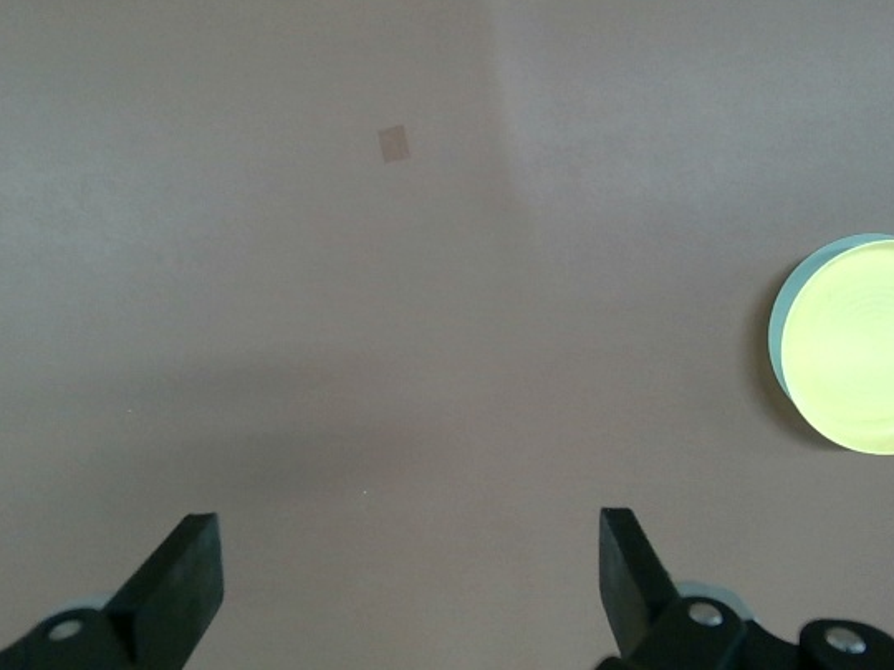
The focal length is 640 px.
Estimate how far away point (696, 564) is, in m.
0.589
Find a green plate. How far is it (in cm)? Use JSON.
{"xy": [797, 315], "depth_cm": 56.8}
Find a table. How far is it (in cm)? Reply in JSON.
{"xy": [411, 571], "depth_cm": 59.2}
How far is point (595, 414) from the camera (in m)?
0.581
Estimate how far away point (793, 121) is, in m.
0.562
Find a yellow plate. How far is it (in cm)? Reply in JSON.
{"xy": [883, 346], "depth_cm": 56.8}
